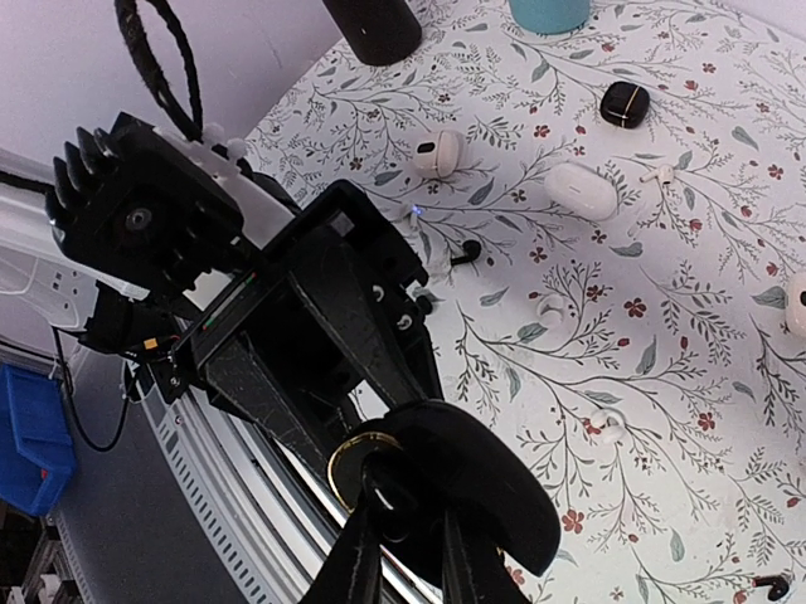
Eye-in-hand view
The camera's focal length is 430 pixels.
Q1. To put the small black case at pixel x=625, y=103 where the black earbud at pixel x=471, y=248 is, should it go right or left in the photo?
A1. left

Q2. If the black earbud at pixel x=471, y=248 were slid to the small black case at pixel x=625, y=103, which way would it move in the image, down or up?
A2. up

